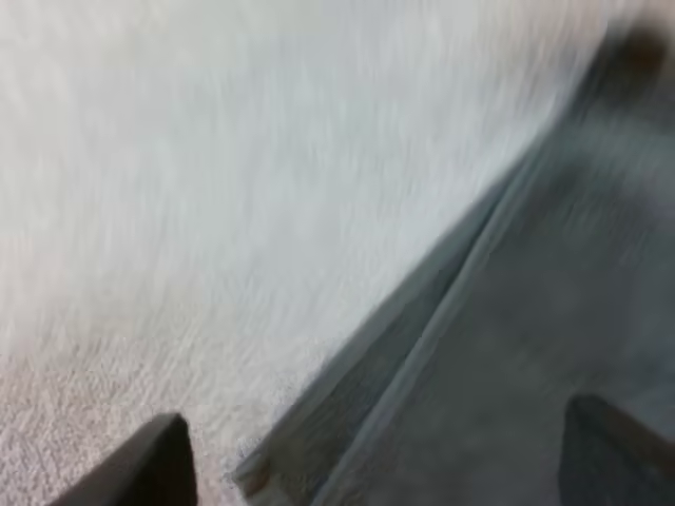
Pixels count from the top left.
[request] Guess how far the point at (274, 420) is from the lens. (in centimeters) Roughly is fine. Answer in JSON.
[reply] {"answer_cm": 24}
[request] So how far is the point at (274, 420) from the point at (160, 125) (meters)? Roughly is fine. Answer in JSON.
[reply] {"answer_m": 0.13}
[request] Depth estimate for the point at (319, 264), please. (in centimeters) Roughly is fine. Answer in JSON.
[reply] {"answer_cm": 26}
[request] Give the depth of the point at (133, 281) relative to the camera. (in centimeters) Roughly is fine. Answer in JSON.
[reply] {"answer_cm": 25}
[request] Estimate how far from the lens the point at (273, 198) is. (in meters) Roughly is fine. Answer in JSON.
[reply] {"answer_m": 0.27}
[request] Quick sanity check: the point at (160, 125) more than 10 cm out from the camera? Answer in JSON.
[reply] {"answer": true}
